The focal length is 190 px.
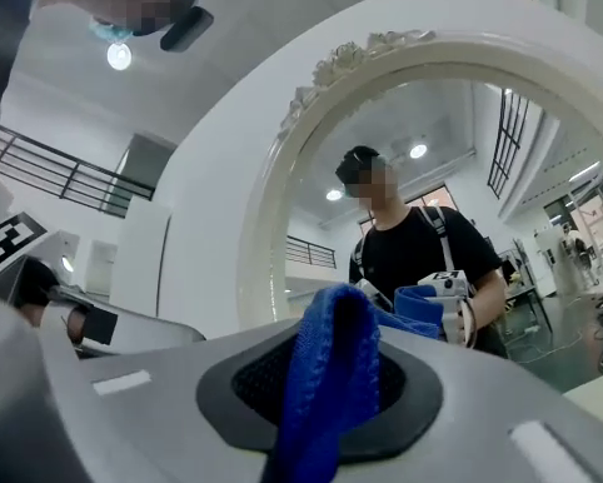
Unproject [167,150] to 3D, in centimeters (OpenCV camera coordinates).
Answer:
(-309.9, -196.2, 359.3)

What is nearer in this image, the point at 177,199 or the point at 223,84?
the point at 177,199

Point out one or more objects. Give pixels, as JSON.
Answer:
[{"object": "blue knitted cloth", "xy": [327, 386]}]

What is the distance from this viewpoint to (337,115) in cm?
29.0

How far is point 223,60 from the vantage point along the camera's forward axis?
8.494 ft

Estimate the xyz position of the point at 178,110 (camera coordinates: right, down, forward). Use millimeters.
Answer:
(-2695, -2671, 3153)

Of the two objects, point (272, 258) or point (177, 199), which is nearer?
point (272, 258)

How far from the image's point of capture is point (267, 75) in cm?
64.3

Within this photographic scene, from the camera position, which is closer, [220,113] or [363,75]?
[363,75]

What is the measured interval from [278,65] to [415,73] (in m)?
0.682

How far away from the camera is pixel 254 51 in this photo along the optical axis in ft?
8.301

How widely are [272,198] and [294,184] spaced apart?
0.053m

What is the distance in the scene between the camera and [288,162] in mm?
304

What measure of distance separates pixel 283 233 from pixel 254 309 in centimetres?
13.1

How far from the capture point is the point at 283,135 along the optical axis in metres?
0.297

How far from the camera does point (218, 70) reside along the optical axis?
2.747m

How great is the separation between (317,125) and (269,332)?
32.2 centimetres

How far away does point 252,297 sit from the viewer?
0.869 feet
